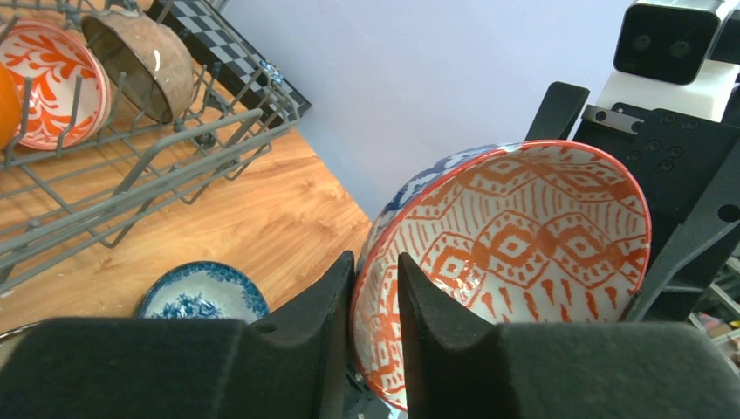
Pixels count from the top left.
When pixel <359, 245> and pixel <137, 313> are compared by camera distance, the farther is pixel <359, 245>.
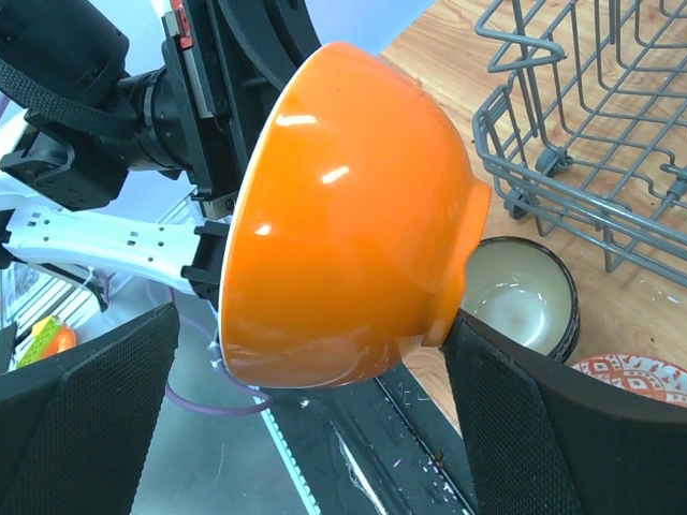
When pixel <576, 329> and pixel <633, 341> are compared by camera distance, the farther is pixel <633, 341>.
